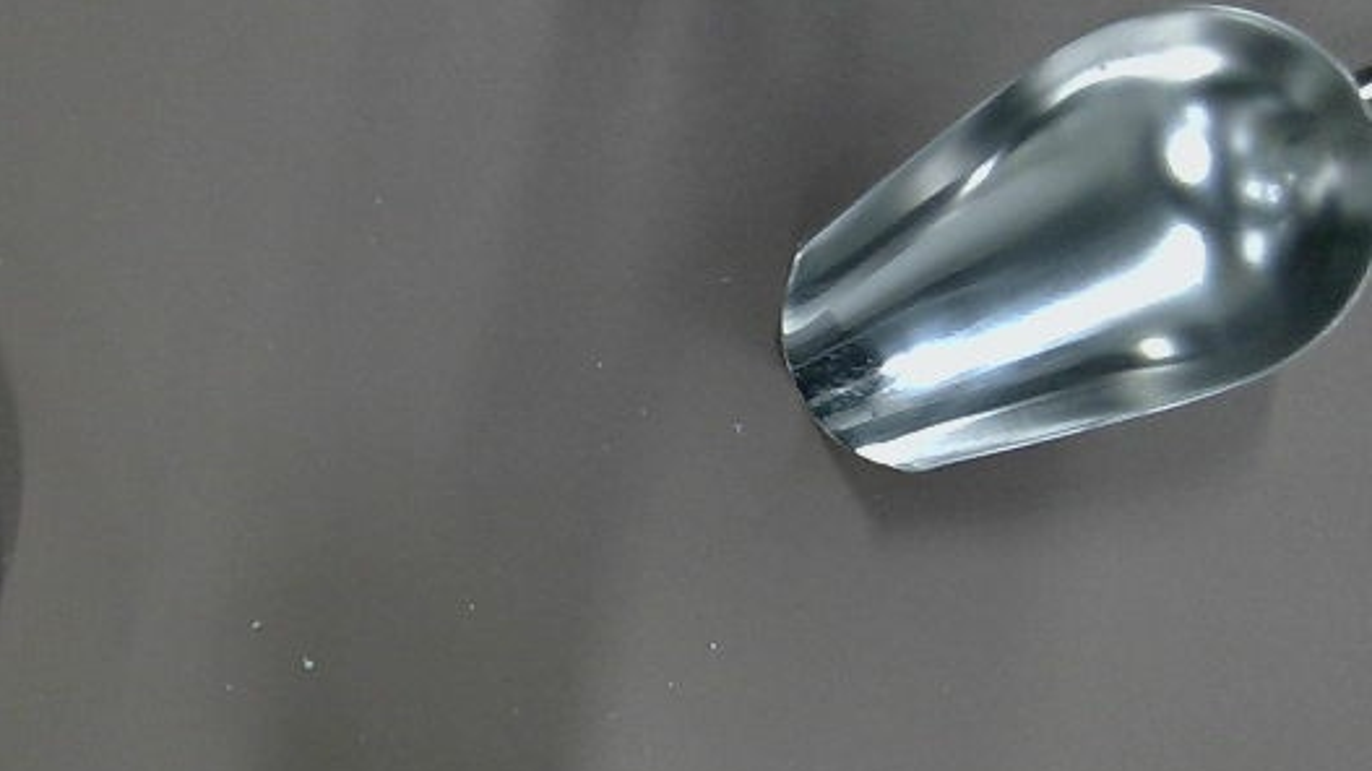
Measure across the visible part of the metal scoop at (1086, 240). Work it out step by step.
True span ≈ 9.6 cm
Edges: (1030, 71), (1143, 412)
Apparent span = √((1143 − 1030)² + (412 − 71)²) = 359 px
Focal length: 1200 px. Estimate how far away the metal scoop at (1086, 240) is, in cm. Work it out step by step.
Distance from the camera = focal length × true span / apparent span = 1200 × 9.6 / 359 = 32.1 cm
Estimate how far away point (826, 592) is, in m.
0.342
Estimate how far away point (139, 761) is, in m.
0.360
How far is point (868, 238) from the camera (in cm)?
33.5
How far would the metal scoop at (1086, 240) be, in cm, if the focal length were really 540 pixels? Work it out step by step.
Distance from the camera = focal length × true span / apparent span = 540 × 9.6 / 359 = 14.4 cm
